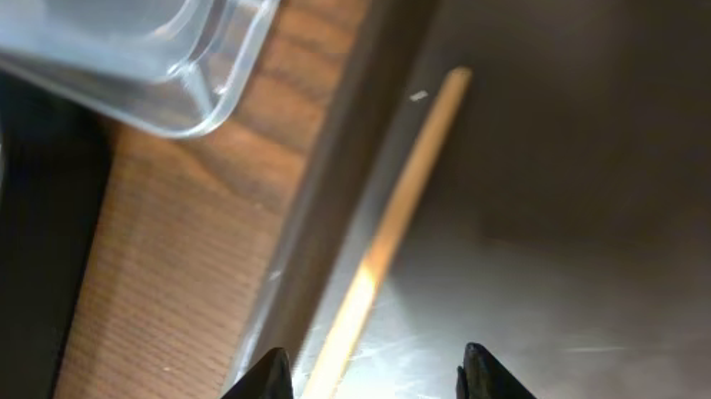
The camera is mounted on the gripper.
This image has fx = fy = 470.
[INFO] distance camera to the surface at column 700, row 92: 12 centimeters
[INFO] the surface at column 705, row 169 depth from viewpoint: 12 centimeters
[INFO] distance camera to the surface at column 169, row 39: 14 centimeters
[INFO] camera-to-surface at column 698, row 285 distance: 12 centimeters
